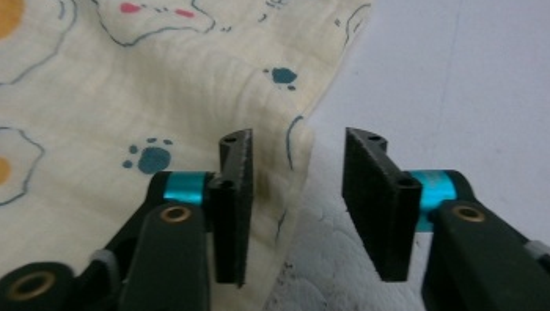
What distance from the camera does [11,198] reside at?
3.49 inches

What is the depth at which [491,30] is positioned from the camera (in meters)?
0.178

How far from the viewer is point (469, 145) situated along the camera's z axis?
13.7 centimetres

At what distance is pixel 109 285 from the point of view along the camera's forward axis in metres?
0.060

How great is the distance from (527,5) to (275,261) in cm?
20.6

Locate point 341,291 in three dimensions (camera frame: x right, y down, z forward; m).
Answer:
(0.020, 0.040, 0.102)

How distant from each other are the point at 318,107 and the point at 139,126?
2.67 inches

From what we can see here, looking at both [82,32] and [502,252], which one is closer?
[502,252]

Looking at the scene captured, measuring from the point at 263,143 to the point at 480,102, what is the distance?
107 millimetres

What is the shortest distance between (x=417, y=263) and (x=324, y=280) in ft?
0.095

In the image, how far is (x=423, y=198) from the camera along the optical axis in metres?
0.074

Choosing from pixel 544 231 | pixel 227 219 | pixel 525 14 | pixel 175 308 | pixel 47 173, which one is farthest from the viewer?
pixel 525 14

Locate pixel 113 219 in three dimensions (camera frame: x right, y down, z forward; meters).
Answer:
(-0.043, 0.017, 0.089)

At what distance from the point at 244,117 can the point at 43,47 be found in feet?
0.264

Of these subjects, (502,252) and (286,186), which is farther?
(286,186)

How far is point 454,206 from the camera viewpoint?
71mm

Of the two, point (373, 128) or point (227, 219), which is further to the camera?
point (373, 128)

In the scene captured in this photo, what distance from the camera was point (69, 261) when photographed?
0.083 m

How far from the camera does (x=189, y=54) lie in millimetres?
115

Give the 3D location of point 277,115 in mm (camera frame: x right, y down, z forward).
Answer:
(1, -12, 102)

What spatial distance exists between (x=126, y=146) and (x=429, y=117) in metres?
0.116

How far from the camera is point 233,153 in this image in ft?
0.276

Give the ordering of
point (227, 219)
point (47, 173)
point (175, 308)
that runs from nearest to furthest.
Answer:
point (175, 308), point (227, 219), point (47, 173)
